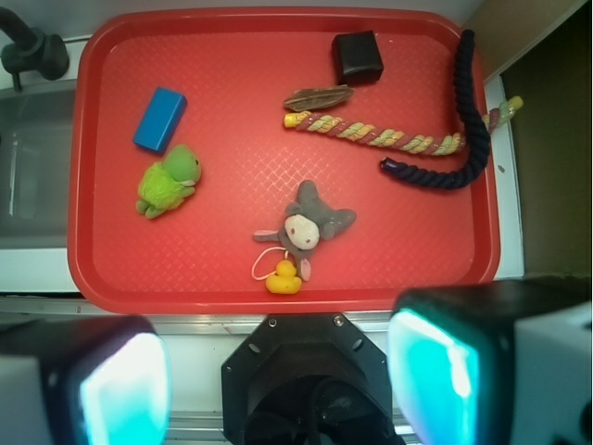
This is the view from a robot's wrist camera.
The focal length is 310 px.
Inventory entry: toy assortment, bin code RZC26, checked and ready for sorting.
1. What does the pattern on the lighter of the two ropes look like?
It has twisted, spiralling stripes of yellowish and reddish strands.
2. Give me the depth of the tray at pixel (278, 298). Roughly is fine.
28cm.
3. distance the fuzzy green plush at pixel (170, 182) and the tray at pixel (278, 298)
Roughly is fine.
15cm.
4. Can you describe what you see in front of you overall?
I see a red tray holding several small items, including soft toys, two ropes, a blue block, a black block and a small yellow duck. A brownish, dry-looking piece also lies near the ropes. My dark gripper parts are visible along the bottom of the view, with bright cyan light on either side.
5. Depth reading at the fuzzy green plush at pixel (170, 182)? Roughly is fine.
28cm.
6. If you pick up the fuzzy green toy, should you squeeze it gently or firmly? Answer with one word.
Gently
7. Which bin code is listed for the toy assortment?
The bin code listed for the toy assortment is RZC26.
